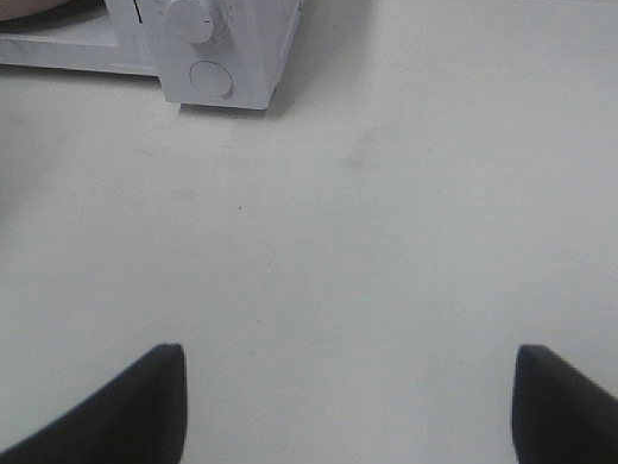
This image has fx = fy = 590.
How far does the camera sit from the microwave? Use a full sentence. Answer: In camera coordinates, the microwave has a depth of 17.5 inches.
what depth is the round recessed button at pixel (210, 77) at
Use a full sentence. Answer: The round recessed button at pixel (210, 77) sits 19.6 inches from the camera.
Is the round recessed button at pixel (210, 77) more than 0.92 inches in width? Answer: yes
